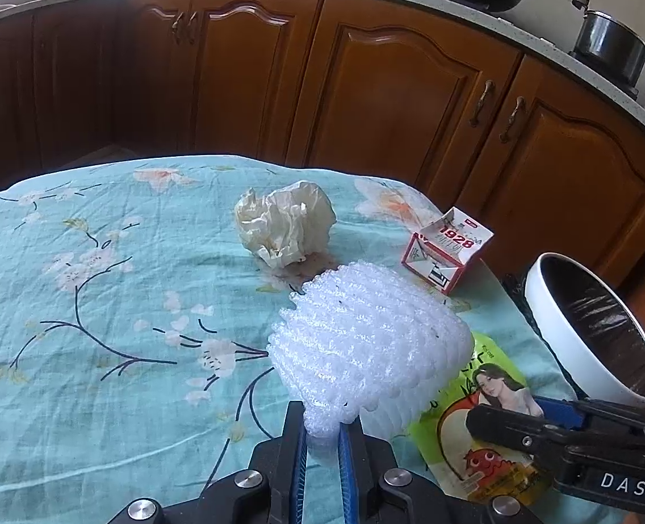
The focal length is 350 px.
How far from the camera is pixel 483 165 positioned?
0.65 m

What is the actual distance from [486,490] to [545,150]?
2.162ft

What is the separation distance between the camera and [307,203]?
0.23m

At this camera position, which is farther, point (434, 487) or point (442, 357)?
point (442, 357)

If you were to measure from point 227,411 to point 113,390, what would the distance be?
0.203 ft

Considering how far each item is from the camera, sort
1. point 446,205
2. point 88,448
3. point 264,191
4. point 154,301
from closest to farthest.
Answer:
point 88,448, point 154,301, point 264,191, point 446,205

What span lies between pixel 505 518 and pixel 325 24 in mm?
824

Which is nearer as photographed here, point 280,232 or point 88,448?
point 88,448

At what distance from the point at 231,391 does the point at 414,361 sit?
9.6cm

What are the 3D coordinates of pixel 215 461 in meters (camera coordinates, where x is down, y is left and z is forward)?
(0.087, 0.048, 0.136)

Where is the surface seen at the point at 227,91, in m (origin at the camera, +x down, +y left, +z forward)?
(-0.450, 0.239, 0.834)

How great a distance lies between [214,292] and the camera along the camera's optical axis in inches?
8.41

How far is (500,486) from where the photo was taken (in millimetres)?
125

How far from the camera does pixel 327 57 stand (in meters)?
0.69

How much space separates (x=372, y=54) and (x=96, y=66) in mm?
918

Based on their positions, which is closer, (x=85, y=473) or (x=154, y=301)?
(x=85, y=473)

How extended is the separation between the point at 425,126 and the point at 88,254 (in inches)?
25.55

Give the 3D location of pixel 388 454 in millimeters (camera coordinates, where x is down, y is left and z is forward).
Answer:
(50, -18, 84)

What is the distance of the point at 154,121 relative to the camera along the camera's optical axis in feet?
3.25

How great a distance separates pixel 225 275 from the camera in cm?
22.5

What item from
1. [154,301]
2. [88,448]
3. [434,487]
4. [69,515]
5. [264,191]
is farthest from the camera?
[264,191]

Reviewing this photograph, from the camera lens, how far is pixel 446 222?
0.951ft

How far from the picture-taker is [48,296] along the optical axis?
18.1cm
